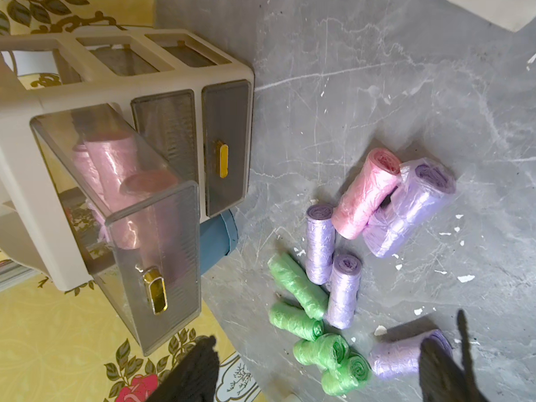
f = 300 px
Would you mind estimating how wide the crinkled pink roll at (376, 179) is? [cm] A rough figure will do.
3 cm or so.
Guess how far the cream organizer at (92, 129) is from the lens. [cm] A rough figure will do.
Somewhere near 26 cm.
What's the physical length of the crinkled pink roll at (376, 179)? [cm] A rough figure will do.
I make the crinkled pink roll at (376, 179) about 10 cm.
